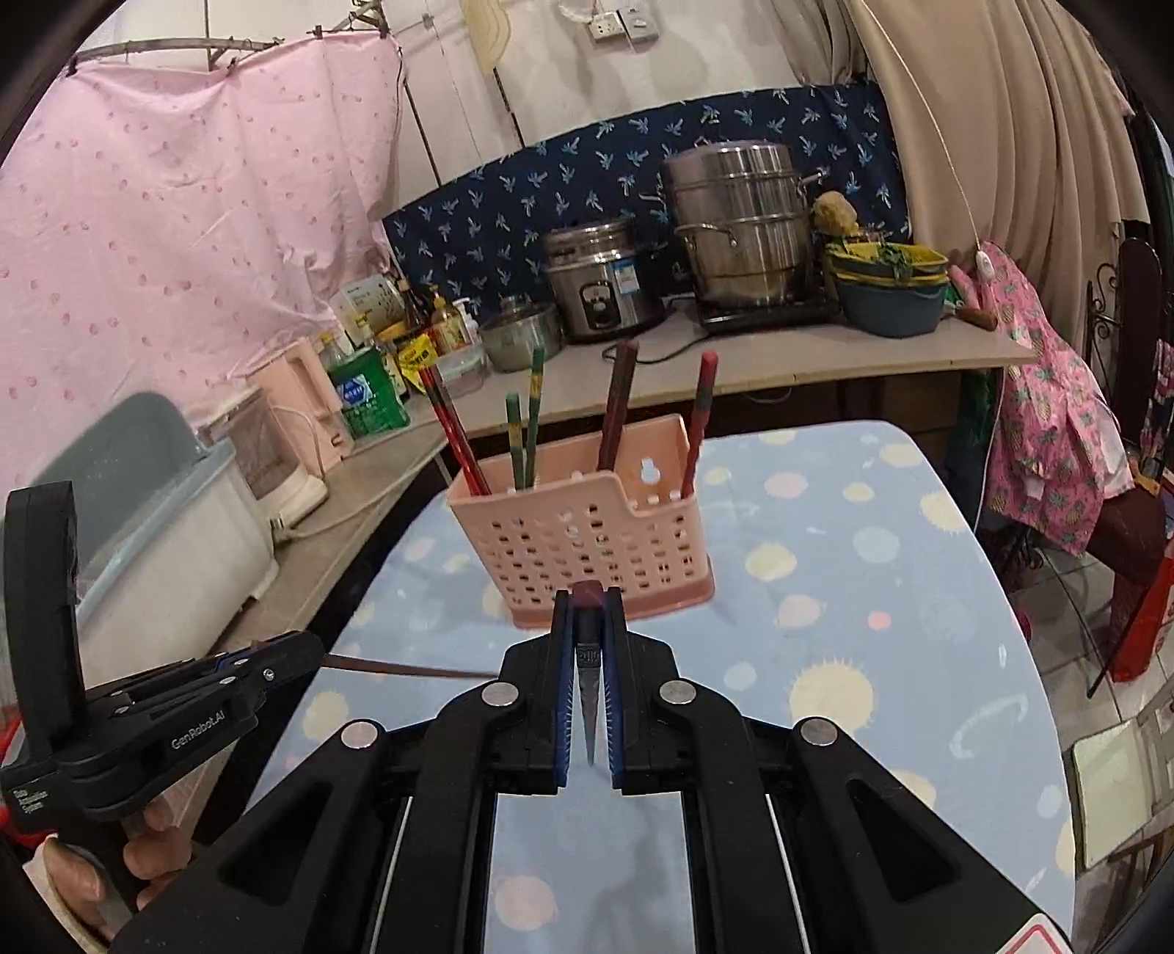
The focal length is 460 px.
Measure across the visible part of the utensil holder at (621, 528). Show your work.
Physical span ~ 17.8 cm
Edges: (479, 556), (698, 507)
Span in the image = sqrt((698 - 479)**2 + (556 - 507)**2) = 224 px
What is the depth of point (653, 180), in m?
0.932
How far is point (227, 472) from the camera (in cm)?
41.1
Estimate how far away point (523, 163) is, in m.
0.951
